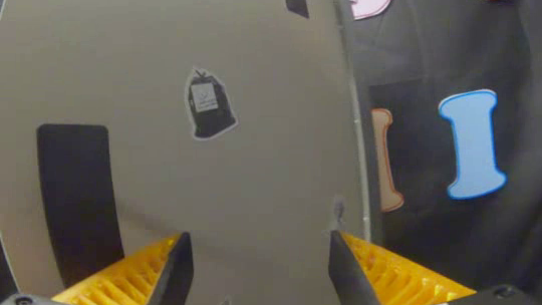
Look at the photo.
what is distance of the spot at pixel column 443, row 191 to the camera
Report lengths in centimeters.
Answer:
approximately 78.5 centimeters
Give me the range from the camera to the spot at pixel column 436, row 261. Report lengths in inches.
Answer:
approximately 31.3 inches
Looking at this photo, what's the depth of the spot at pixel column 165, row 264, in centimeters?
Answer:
approximately 12.7 centimeters
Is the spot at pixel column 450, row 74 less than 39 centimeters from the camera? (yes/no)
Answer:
no
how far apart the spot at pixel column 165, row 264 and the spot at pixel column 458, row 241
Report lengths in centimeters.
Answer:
approximately 86.8 centimeters
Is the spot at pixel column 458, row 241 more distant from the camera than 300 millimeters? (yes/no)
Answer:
yes
